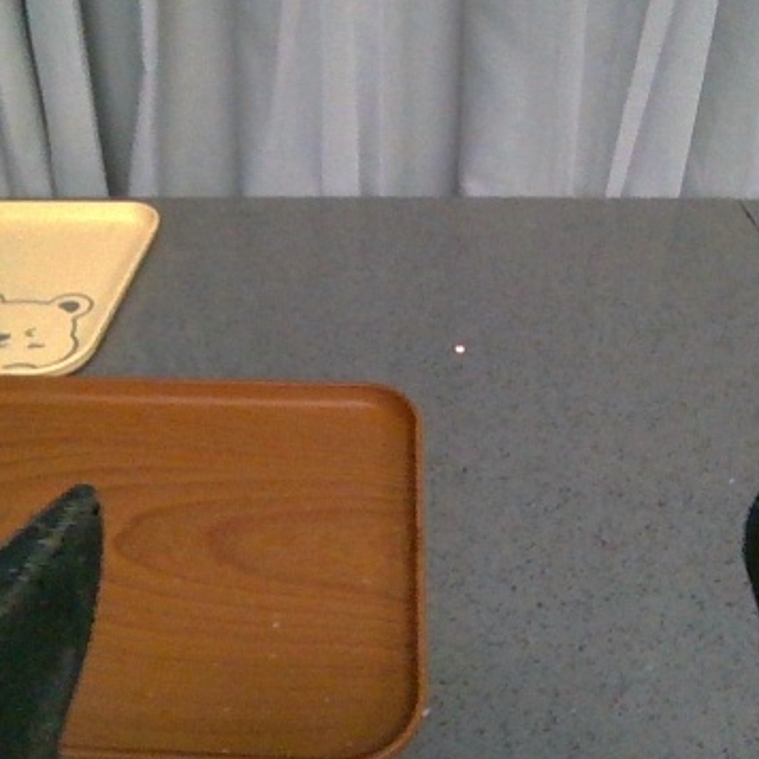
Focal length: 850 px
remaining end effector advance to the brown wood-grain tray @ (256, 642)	167 mm.
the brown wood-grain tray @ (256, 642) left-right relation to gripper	Left.
